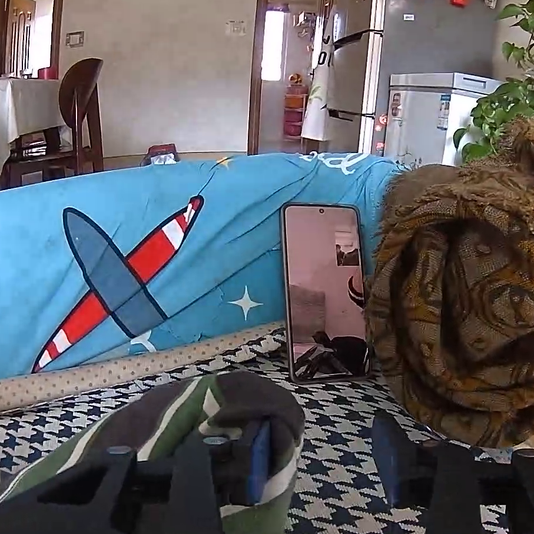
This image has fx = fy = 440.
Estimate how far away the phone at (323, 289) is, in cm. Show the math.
Actual size ~ 15.9 cm
Edge pixels: (318, 204), (330, 378)
Size in the image = sqrt((330 - 318)**2 + (378 - 204)**2) = 174 px
Distance from the camera = focal length * actual size / size in the image = 440 * 15.9 / 174 = 40.2 cm
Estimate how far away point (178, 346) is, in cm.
37.6
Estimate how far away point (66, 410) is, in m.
0.312
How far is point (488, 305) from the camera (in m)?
0.206
